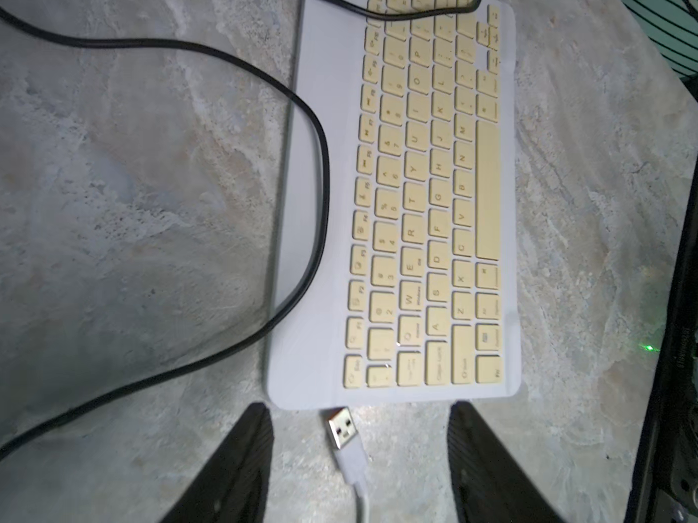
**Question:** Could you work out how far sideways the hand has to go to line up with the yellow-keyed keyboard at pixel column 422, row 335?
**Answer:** 1.4 inches right

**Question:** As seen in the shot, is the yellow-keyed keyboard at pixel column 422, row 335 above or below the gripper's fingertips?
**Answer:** above

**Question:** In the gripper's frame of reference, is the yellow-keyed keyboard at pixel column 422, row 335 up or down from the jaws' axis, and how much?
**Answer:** 1.7 inches down

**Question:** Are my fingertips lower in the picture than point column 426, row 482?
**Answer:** no

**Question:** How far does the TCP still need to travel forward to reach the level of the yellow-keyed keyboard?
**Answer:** 2.9 inches

